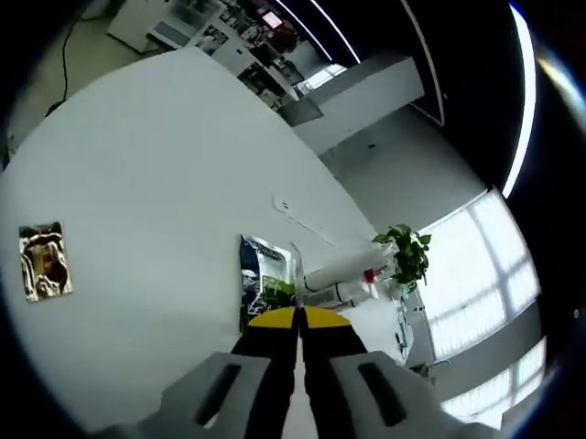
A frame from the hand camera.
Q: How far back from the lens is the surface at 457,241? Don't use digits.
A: one hundred eighty-four centimetres
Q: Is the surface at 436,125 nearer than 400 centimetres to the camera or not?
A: yes
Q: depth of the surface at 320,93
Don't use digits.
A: two hundred thirty-six centimetres
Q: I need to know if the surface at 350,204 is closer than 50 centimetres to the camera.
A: no
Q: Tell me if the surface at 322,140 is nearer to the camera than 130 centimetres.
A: no
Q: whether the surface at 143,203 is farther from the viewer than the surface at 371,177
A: no
